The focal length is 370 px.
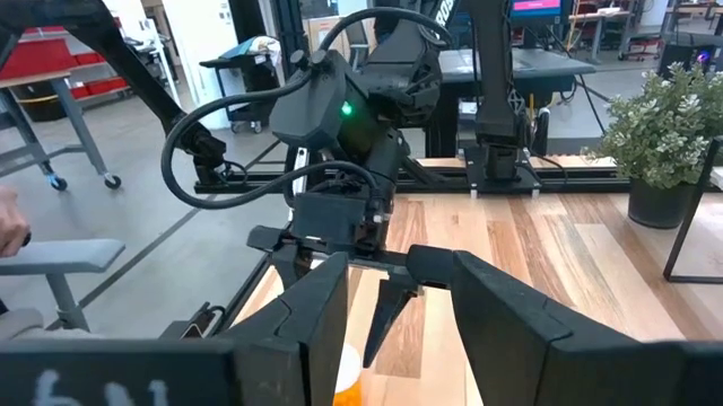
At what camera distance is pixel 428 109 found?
32.9cm

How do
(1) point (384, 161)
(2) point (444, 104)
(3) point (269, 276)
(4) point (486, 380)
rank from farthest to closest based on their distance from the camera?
1. (2) point (444, 104)
2. (3) point (269, 276)
3. (1) point (384, 161)
4. (4) point (486, 380)

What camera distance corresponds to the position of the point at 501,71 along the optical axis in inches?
21.09

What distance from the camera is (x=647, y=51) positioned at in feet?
15.961

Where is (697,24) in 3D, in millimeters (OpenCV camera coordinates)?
(4011, -2184, 4384)

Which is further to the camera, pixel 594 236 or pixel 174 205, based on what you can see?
pixel 174 205

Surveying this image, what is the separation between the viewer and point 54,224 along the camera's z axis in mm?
2577

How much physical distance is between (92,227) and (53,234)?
24.2cm

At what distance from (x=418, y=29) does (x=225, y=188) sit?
1.918 ft

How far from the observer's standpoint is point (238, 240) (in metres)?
2.198

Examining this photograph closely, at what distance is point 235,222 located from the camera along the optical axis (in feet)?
7.898

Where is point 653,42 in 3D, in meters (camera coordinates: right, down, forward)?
(3.822, -2.159, 4.798)

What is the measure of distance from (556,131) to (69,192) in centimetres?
426.7

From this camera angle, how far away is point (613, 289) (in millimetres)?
436

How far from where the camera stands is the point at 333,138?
26.3 centimetres

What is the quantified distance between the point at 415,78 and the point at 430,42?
4.8cm

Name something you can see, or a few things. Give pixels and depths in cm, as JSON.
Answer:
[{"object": "metal cart", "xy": [57, 124], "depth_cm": 388.1}]

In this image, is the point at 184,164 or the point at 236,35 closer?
the point at 184,164
